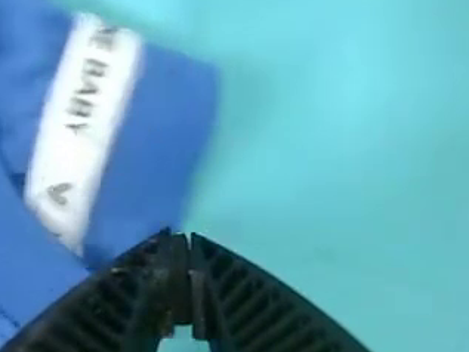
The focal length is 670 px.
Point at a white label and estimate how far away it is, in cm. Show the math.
Location: (73, 136)
Endpoints: (47, 226), (112, 26)
Apparent size = sqrt((112 - 47)**2 + (226 - 26)**2) = 210 px
Physical size ~ 4.0 cm
Distance = focal length * physical size / apparent size = 670 * 4.0 / 210 = 12.8 cm
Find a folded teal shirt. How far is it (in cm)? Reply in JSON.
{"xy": [389, 39], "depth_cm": 15.1}
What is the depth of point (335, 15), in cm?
14.8
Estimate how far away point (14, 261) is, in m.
0.128
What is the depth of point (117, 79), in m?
0.128
